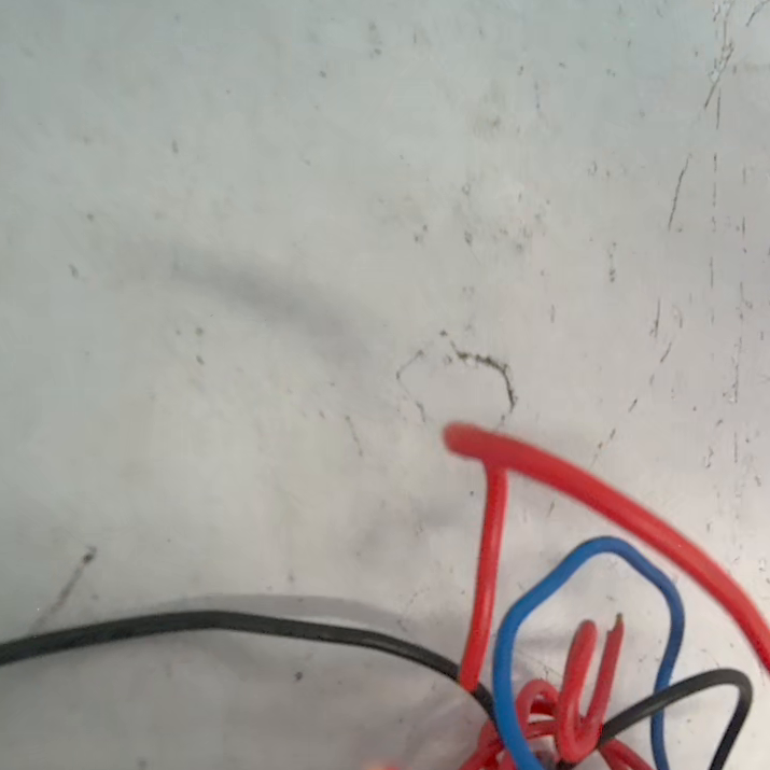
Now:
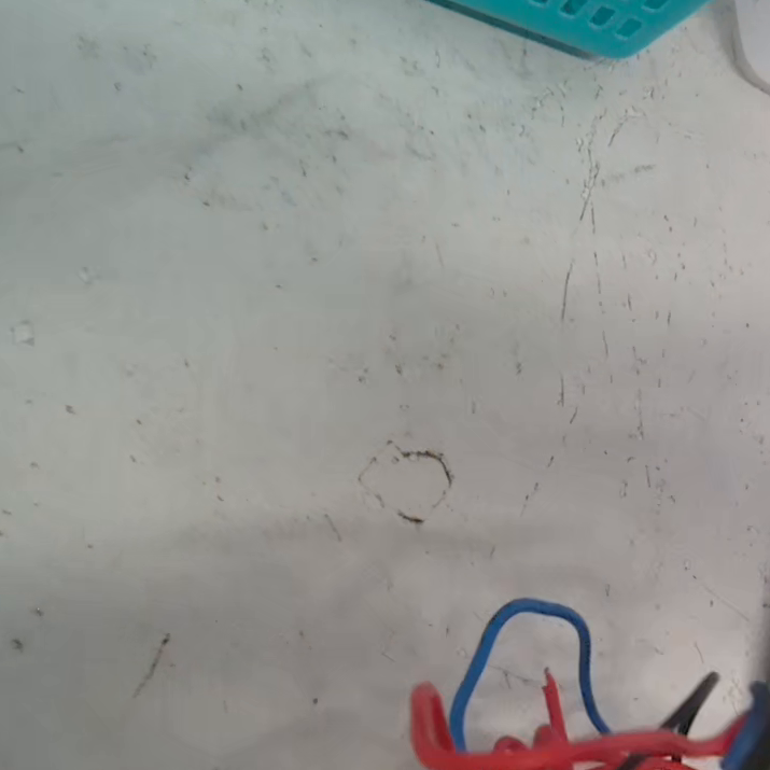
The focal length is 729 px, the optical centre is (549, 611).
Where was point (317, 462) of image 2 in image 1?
[344, 339]
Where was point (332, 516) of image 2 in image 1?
[354, 419]
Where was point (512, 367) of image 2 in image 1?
[604, 272]
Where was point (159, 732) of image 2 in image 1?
[62, 695]
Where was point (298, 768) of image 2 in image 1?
[263, 768]
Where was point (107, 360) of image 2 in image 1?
[50, 108]
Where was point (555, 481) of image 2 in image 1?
[634, 432]
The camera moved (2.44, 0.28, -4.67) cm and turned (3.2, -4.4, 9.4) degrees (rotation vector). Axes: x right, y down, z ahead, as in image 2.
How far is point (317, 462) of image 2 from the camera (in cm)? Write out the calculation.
In image 1: (344, 339)
Lens distortion: small, but non-square pixels can throw off triangulation
Estimated depth ≈ 17.4 cm
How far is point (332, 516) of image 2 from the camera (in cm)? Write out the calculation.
In image 1: (354, 419)
Lens distortion: small, but non-square pixels can throw off triangulation
Estimated depth ≈ 17.3 cm
